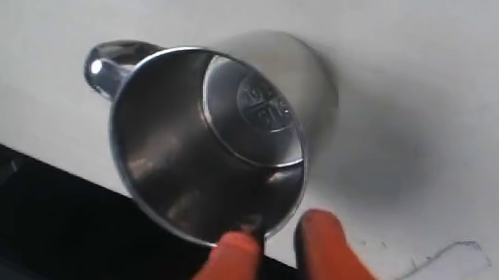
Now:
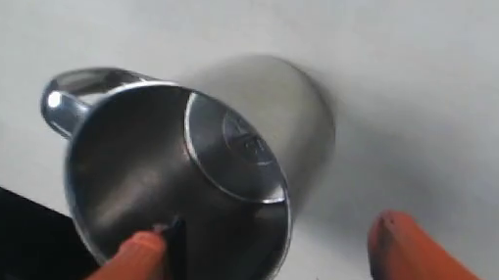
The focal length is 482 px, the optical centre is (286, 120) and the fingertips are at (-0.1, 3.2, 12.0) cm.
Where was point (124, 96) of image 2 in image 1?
[158, 60]
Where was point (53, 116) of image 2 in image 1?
[96, 81]
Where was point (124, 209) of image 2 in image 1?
[155, 165]
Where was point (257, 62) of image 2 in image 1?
[268, 35]
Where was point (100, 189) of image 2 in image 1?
[136, 146]
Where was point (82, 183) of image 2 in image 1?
[124, 140]
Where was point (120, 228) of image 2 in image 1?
[153, 181]
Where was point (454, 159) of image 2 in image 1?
[443, 125]
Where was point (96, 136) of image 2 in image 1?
[134, 97]
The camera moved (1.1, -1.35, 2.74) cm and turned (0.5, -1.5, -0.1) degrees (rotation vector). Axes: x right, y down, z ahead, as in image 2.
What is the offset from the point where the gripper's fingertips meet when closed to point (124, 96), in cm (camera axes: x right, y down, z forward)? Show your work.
Same point in image 1: (158, 60)
Lens distortion: small
With the camera's turn undone = (158, 60) rotated by (-0.5, 1.5, 0.1) degrees = (172, 64)
Parallax in x = 172 - 124 = 48 px
Pixels from centre = 172 - 286 = -114 px
Depth = (focal length * move right - pixels from centre * move ahead) / parallax = (482 * 1.1 - (-114) * 2.74) / 48 = (530.2 - (-312.36)) / 48 = 842.56 / 48 = 17.6 cm
Right of the camera = (x - centre x) * depth / focal length = (124 - 286) * 17.6 / 482 = -5.9 cm
Down from the camera = (y - centre y) * depth / focal length = (96 - 120) * 17.6 / 482 = -0.9 cm
Offset = (right, down, depth) - fingertips = (-5.9, -0.9, 17.6) - (-0.1, 3.2, 12.0) = (-5.8, -4.1, 5.6) cm
Is that point where the fingertips would close? no
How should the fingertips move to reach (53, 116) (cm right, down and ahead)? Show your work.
Same point in image 1: (96, 81)
Lens distortion: small
With the camera's turn undone = (96, 81) rotated by (-0.5, 1.5, 0.1) degrees = (111, 85)
Parallax in x = 111 - 53 = 58 px
Pixels from centre = 111 - 286 = -175 px
Depth = (focal length * move right - pixels from centre * move ahead) / parallax = (482 * 1.1 - (-175) * 2.74) / 58 = (530.2 - (-479.5)) / 58 = 1009.7 / 58 = 17.4 cm
Right of the camera = (x - centre x) * depth / focal length = (53 - 286) * 17.4 / 482 = -8.4 cm
Down from the camera = (y - centre y) * depth / focal length = (116 - 120) * 17.4 / 482 = -0.1 cm
Offset = (right, down, depth) - fingertips = (-8.4, -0.1, 17.4) - (-0.1, 3.2, 12.0) = (-8.3, -3.3, 5.4) cm
Is that point where the fingertips would close? no
